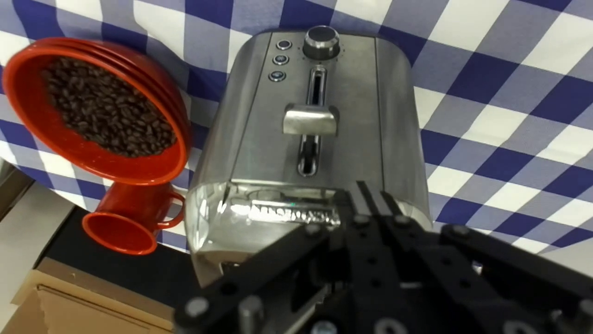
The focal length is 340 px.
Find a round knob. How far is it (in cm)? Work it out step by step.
Location: (322, 37)
Endpoints: (304, 42), (338, 42)
Size in the image = 338 − 304 = 34 px
Actual size ≈ 2.4 cm
Depth = focal length × actual size / size in the image = 340 × 2.4 / 34 = 24.0 cm
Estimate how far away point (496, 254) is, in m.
0.108
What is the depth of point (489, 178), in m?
0.375
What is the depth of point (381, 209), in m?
0.141
